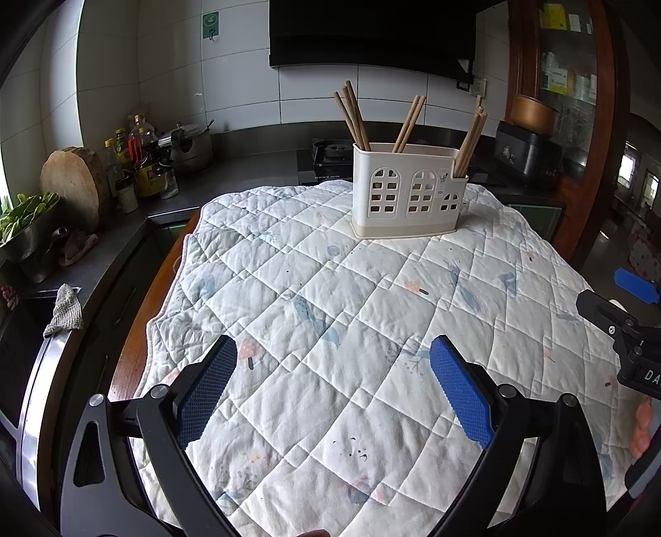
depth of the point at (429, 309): 28.9 centimetres.
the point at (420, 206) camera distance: 38.2 centimetres.
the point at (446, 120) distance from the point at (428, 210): 96.7 centimetres.
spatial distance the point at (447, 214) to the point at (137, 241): 71.3 centimetres.
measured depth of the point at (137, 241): 51.3 centimetres.
